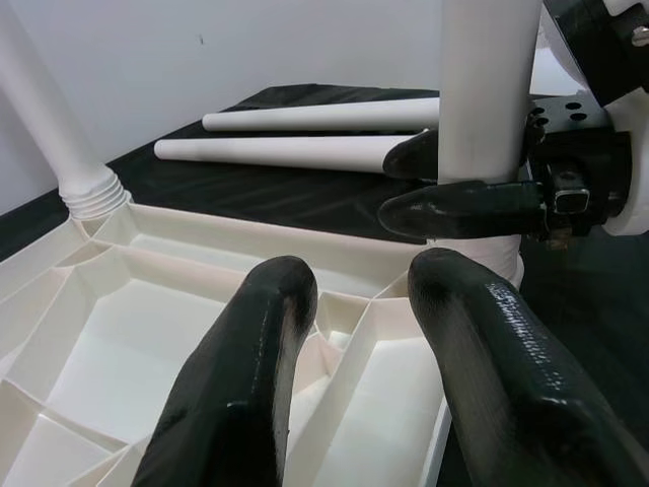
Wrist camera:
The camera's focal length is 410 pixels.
[request] Along the optical axis, what's the offset from the point at x=360, y=305 to the point at x=236, y=200 (centimetres)? Roughly is fine.
[reply] Close to 20 centimetres.
[request] How far is the point at x=360, y=305 away from the point at x=490, y=294 (centimetres)? Roughly is fine.
[reply] Approximately 17 centimetres.
[request] Depth to the point at x=411, y=447, please. In centimetres, please. Roughly is fine.
[reply] I'd estimate 19 centimetres.
[request] From where this photo was taken, how far away is the point at x=200, y=165 (centimetres)? Roughly is fine.
[reply] 55 centimetres.
[request] Given 4.7 centimetres, is the point at x=490, y=294 nearer the camera than that?
[reply] no
[request] Tell me the distance from the camera to the point at x=620, y=109. In centimetres, please. Roughly is fine.
[reply] Depth: 16 centimetres.
[request] how far apart the point at x=200, y=165 and the point at x=411, y=447
In centimetres, please. Roughly is fine.
[reply] I get 46 centimetres.
[request] So how far away from us is the point at x=107, y=274 in this picture (centimetres)? Roughly is fine.
[reply] Roughly 33 centimetres.
